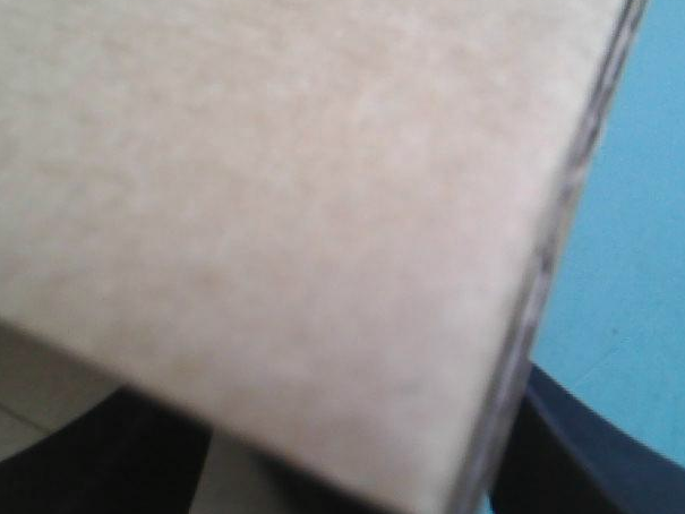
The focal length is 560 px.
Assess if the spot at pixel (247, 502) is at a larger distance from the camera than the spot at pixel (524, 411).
Yes.
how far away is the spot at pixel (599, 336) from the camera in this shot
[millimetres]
~231 millimeters.
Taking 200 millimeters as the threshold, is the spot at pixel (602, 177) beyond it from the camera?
Yes.
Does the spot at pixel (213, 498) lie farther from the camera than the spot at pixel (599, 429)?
Yes.
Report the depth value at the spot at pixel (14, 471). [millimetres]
~72 millimeters.
